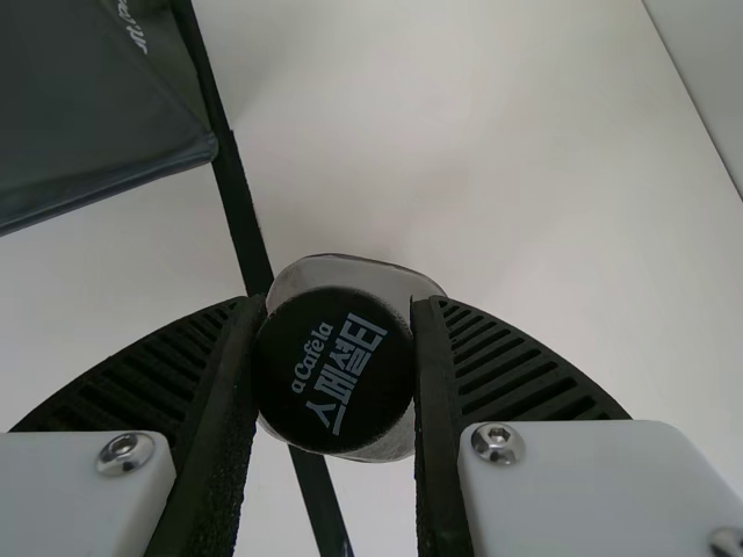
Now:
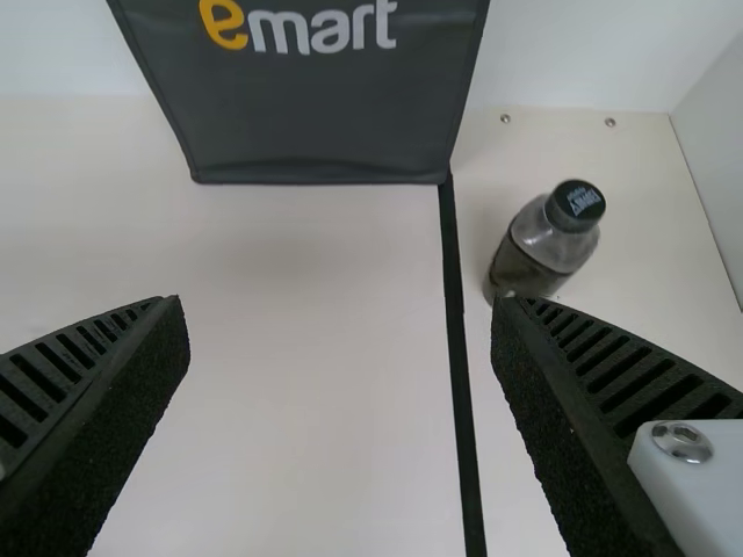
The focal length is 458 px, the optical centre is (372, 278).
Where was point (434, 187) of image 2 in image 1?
[208, 165]
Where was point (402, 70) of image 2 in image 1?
out of view
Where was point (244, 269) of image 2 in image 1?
out of view
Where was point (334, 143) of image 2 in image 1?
out of view
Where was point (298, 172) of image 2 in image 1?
out of view
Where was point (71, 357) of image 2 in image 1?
on the gripper
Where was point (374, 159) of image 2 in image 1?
[55, 169]
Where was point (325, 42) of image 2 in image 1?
out of view
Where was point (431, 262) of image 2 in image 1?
hidden
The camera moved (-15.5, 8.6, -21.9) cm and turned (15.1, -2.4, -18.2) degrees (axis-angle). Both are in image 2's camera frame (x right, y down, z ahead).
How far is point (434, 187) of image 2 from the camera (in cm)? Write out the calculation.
Same point in image 1: (208, 165)
Lens distortion: small
Without the rotation = (208, 165) rotated by (-15.1, 2.4, 18.2) degrees = (258, 247)
Parallax in x = 258 - 434 = -176 px
Pixels from centre = 258 - 372 = -114 px
Depth = (focal length * move right - pixels from centre * move ahead) / parallax = (458 * (-15.5) - (-114) * (-21.9)) / (-176) = (-7099 - 2496.6) / (-176) = -9595.6 / (-176) = 54.5 cm
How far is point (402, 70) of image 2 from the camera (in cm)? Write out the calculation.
Same point in image 1: out of view, so can't triangulate
Estimated depth ≈ 38.8 cm
